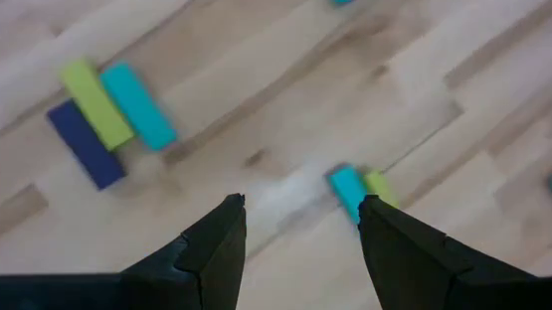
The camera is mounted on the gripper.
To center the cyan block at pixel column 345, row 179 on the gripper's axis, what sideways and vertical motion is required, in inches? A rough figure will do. right 2 in, then down 3 in
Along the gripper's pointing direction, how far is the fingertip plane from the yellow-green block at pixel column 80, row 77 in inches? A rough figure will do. about 7 in
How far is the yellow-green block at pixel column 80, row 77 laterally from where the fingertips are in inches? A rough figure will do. left 7 in
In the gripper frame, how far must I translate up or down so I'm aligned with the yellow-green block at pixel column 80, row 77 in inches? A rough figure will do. up 1 in
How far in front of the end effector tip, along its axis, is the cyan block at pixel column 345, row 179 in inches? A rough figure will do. about 7 in
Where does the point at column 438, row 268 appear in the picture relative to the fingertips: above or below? below
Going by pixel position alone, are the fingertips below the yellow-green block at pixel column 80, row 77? yes
